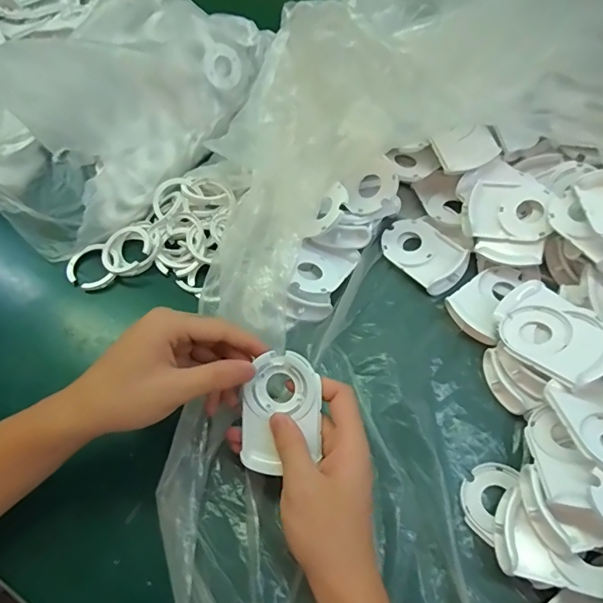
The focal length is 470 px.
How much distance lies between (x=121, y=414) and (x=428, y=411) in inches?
9.00

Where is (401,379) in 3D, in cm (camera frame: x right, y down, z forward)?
(8.2, 6.4, 37.9)

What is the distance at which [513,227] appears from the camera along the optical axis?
437mm

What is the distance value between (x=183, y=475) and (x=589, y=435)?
28.6 centimetres

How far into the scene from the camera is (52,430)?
0.946 feet

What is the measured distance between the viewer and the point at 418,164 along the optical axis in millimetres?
483

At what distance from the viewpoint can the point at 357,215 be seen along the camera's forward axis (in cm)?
44.9

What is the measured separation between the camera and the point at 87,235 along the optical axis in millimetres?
446

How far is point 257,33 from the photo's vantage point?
0.560 meters

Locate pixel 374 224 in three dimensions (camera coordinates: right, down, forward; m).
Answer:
(0.073, -0.076, 0.466)

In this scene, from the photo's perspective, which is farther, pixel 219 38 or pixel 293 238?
pixel 219 38

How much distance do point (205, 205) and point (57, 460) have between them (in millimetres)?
275

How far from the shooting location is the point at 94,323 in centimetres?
43.3

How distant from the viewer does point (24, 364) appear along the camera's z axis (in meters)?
0.407

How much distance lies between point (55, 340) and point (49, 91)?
0.794 feet

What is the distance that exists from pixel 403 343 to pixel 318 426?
0.403ft

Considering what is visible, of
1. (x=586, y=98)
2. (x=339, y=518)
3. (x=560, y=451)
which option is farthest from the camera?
(x=586, y=98)

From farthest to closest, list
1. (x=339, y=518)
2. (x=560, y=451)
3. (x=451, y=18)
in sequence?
(x=451, y=18) > (x=560, y=451) > (x=339, y=518)

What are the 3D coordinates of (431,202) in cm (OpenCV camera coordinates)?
(13.5, -10.2, 48.9)

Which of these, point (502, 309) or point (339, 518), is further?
point (502, 309)

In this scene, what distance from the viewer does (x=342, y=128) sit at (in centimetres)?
47.0

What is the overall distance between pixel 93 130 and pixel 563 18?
467mm

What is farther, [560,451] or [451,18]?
[451,18]
